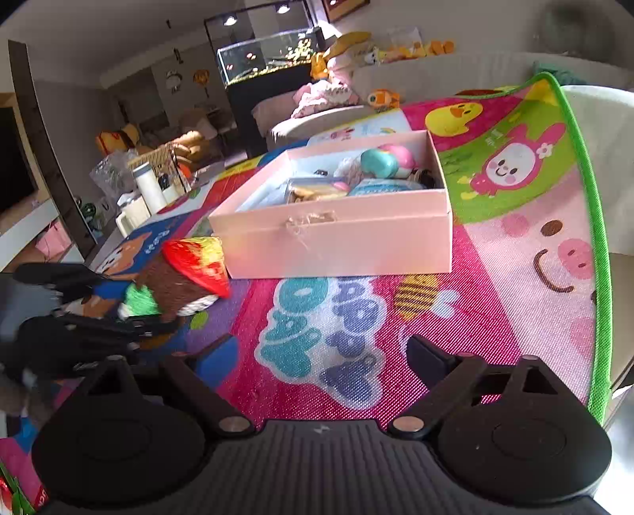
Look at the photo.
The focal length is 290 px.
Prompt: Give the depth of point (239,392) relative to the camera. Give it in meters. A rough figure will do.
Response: 0.16 m

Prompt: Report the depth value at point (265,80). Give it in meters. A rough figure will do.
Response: 1.96 m

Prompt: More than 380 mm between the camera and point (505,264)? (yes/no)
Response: no

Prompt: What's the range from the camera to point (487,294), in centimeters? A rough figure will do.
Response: 18 cm

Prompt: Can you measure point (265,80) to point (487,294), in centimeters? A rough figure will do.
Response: 239 cm

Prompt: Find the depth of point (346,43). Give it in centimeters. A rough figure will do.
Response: 152 cm

